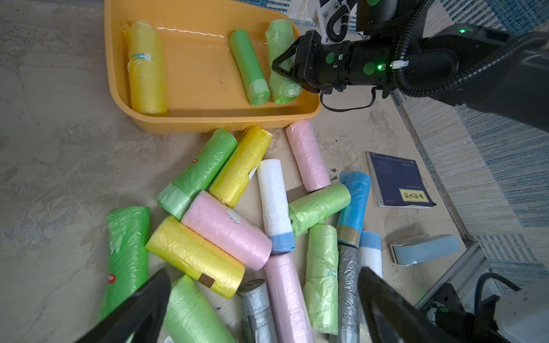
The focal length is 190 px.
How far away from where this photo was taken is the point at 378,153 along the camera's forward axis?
1.669ft

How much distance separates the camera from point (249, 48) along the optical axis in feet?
1.265

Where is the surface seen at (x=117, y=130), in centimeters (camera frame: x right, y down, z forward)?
(-22.4, -5.1, 29.3)

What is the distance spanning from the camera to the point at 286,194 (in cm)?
33.2

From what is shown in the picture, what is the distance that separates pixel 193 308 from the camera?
22.9cm

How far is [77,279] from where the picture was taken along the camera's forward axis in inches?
8.98

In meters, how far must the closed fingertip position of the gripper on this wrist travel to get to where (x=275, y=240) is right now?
0.212

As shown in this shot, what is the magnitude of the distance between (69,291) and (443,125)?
0.868 metres

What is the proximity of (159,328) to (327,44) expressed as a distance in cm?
35.9

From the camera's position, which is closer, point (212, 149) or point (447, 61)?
point (447, 61)

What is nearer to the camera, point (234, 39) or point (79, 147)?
point (79, 147)

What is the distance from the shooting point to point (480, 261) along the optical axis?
0.530m

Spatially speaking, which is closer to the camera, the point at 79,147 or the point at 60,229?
the point at 60,229

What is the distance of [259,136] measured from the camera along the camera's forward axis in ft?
1.080

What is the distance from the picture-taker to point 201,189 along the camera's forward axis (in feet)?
0.923

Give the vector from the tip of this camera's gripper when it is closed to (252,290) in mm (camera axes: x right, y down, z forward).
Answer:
(-18, 109, 166)

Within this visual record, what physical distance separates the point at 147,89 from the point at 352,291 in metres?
0.437

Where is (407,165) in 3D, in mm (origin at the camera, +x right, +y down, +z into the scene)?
(394, -3, 528)

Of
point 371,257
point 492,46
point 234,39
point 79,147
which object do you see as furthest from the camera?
point 234,39

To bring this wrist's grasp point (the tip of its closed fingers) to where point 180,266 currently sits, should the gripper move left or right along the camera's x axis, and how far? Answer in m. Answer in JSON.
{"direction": "left", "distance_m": 0.107}

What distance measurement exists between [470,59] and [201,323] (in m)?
0.387

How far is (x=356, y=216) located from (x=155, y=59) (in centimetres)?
42.9

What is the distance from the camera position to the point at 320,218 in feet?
1.080

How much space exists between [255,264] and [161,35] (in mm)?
410

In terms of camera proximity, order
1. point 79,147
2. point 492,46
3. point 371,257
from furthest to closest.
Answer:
point 371,257 → point 79,147 → point 492,46

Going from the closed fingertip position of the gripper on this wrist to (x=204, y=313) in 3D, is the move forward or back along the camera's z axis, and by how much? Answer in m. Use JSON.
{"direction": "forward", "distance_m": 0.139}

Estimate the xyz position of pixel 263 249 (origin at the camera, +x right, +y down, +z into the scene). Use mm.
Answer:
(-3, 112, 277)
